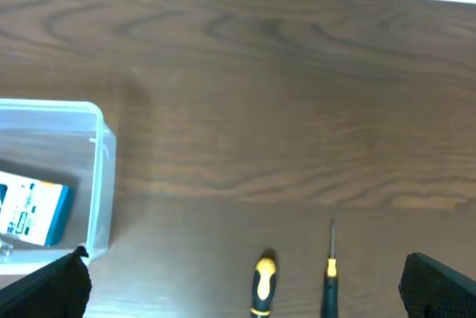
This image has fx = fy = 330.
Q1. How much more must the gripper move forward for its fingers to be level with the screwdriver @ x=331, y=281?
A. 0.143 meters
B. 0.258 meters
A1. B

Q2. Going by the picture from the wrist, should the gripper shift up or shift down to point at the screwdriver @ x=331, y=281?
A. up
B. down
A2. B

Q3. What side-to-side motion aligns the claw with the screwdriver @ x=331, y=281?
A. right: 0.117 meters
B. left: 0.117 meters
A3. A

